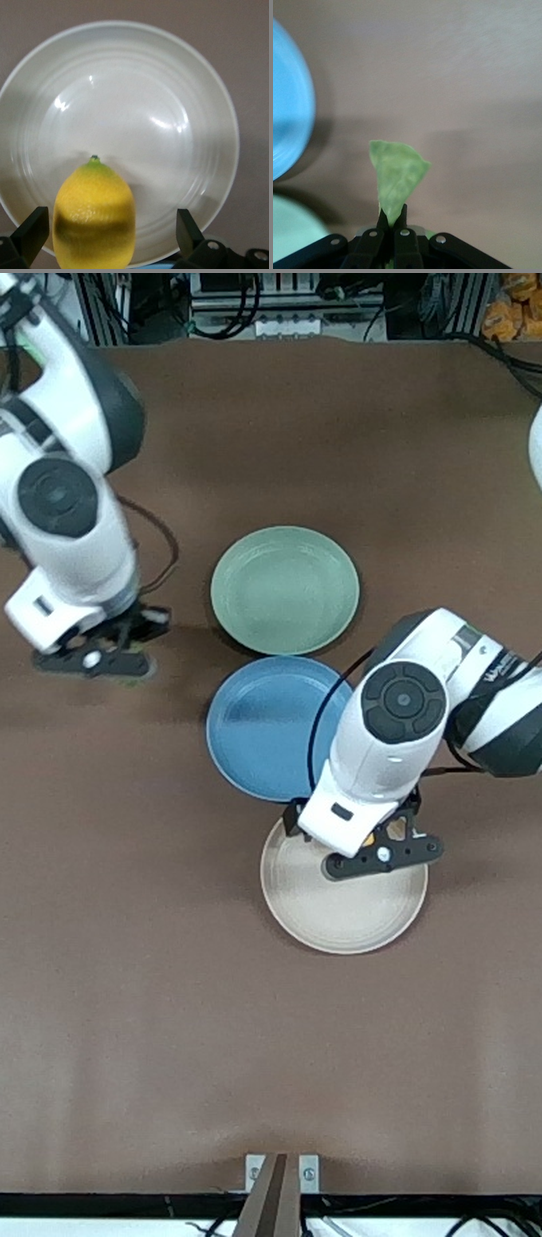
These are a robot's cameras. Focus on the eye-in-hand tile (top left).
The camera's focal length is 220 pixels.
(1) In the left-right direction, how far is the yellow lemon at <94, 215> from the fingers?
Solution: 1.0 cm left
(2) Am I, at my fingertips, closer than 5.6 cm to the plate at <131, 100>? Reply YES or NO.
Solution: NO
